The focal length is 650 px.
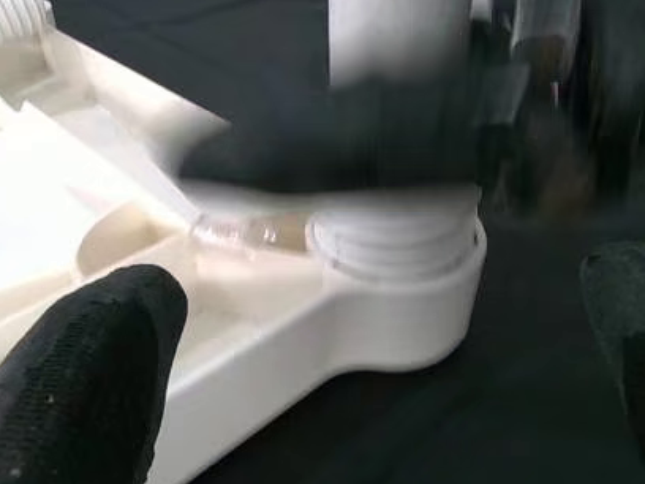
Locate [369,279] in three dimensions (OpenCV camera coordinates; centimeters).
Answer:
(1.2, 1.0, 17.4)

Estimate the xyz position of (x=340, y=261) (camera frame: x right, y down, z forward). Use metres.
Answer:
(0.005, 0.006, 0.175)

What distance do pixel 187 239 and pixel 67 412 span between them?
5.02 inches

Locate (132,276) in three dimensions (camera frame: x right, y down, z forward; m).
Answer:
(-0.027, 0.005, 0.091)

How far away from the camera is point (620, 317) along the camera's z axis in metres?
0.086

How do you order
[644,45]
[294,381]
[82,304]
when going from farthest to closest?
1. [294,381]
2. [644,45]
3. [82,304]

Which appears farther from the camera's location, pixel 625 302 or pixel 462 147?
pixel 462 147

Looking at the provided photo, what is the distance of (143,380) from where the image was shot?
83mm

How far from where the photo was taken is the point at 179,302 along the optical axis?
10.0cm

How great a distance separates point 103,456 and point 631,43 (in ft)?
0.353

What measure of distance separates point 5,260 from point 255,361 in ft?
0.333

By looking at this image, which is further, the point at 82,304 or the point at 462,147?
the point at 462,147

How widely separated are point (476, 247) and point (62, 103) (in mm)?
235

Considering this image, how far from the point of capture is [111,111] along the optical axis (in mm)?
315

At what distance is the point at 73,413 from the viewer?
2.67 inches

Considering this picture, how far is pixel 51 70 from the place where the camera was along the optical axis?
33.1cm

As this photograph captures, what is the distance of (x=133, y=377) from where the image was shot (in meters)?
0.080

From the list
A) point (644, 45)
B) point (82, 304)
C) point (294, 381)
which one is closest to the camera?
point (82, 304)

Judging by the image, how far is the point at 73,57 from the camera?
318 mm

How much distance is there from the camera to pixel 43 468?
6.3cm

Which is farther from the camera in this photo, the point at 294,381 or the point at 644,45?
the point at 294,381

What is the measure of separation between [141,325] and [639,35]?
9.8 cm
